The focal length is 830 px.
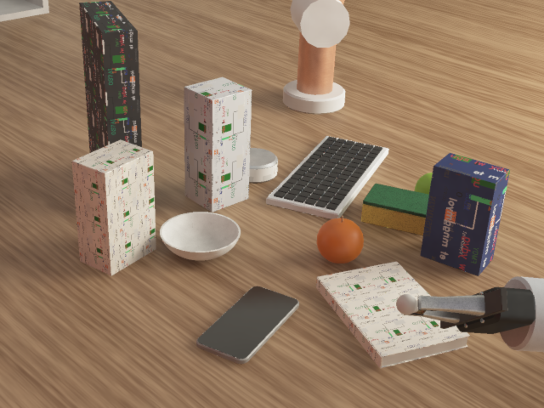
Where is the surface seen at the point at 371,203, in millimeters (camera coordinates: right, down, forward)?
(162, -1, 1350)

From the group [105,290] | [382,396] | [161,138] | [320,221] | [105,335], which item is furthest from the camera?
[161,138]

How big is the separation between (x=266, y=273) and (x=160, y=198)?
0.952 ft

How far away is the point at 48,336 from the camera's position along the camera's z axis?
3.519 ft

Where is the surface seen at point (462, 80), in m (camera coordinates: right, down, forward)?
(0.467, -0.303, 2.023)

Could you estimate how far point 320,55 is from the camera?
1.753m

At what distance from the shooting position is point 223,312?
3.720ft

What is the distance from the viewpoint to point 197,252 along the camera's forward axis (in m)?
1.206

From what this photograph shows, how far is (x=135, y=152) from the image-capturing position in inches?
46.73

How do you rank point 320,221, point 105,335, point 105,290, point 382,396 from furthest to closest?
point 320,221 → point 105,290 → point 105,335 → point 382,396

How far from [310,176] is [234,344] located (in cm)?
49.4

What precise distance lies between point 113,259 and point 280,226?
0.292 metres

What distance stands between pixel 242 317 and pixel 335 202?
354mm

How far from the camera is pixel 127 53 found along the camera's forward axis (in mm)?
1242

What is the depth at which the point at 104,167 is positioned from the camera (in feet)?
3.737

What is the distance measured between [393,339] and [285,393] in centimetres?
16.8

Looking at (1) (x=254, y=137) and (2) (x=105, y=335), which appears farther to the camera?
(1) (x=254, y=137)

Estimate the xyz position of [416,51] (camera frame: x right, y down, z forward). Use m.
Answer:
(0.386, -0.409, 2.215)

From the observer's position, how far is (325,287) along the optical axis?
116.5 centimetres

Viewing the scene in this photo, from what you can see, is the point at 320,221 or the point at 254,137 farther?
the point at 254,137

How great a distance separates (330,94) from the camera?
179.9cm

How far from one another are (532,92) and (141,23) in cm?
108.9

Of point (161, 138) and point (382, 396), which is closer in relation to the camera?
point (382, 396)
